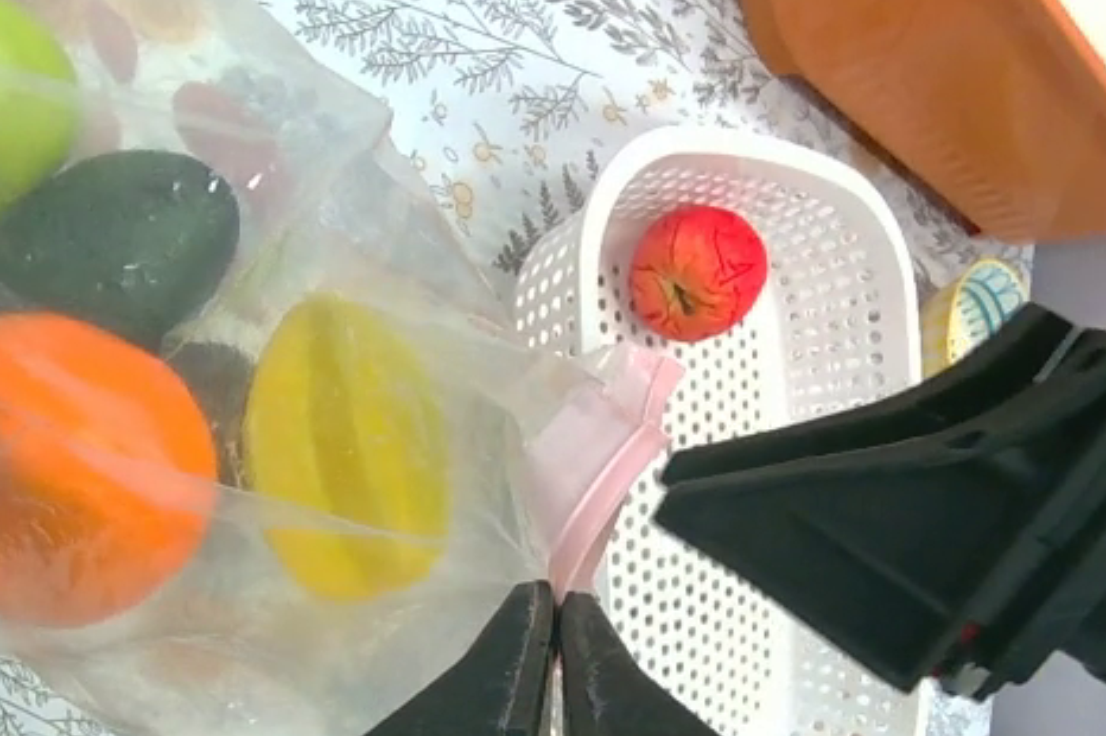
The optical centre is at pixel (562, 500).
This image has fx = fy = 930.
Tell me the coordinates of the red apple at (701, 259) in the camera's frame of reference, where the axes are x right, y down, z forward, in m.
(0.066, -0.114, 0.441)
